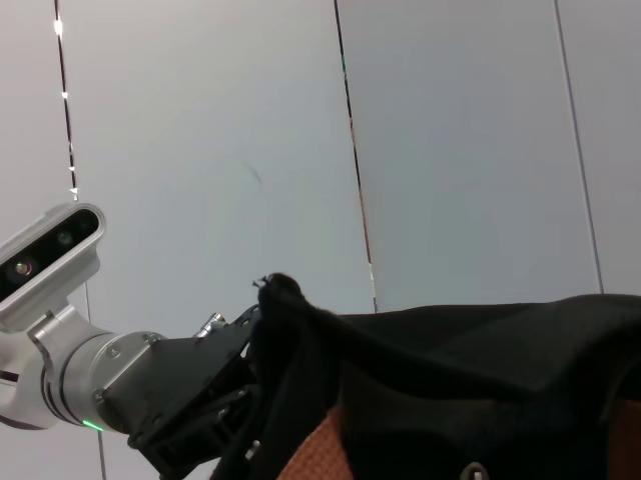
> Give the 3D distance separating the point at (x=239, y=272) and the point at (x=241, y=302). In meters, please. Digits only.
0.04
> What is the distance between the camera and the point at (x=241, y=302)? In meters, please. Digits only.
0.82
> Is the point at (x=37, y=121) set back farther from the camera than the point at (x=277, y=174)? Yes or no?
No.
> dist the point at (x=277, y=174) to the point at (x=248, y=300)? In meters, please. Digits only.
0.18
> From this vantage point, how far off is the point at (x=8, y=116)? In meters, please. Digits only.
0.71
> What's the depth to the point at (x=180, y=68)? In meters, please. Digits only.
0.80
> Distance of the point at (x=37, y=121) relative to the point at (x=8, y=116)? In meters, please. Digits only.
0.03
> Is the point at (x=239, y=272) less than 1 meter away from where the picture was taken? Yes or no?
Yes.
